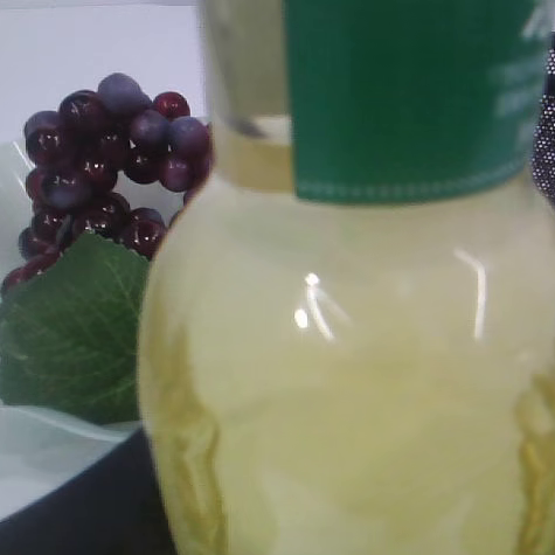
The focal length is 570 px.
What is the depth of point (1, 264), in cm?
28.0
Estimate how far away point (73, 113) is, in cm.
24.7
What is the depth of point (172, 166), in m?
0.258
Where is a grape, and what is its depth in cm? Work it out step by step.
Position in the image: (187, 133)
Endpoints: (189, 117), (189, 159)
Size in pixels = 159 - 117 = 42 px
Physical size ~ 1.9 cm
Depth = focal length * physical size / size in pixels = 570 * 1.9 / 42 = 25.8 cm
